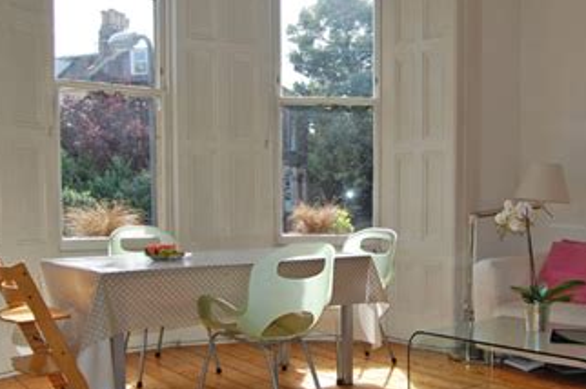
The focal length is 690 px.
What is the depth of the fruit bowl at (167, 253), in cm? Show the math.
Opposite edges: (144, 251), (184, 251)
True size ≈ 20.1 cm
Size in the image = 184 - 144 = 40 px
Distance from the camera = focal length * true size / size in the image = 690 * 20.1 / 40 = 346.7 cm
